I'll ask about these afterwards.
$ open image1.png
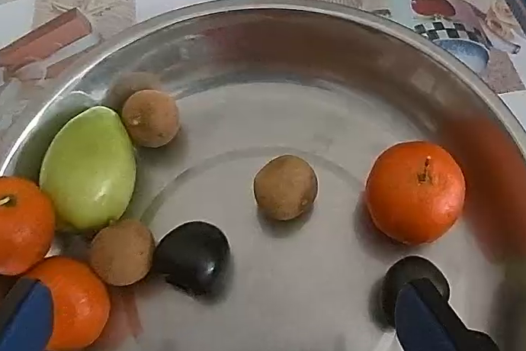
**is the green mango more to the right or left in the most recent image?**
left

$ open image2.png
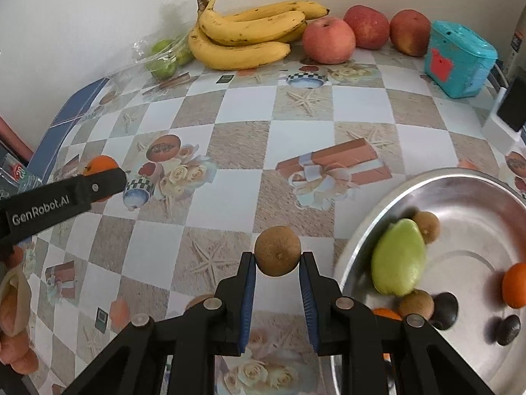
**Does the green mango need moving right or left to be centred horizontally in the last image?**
left

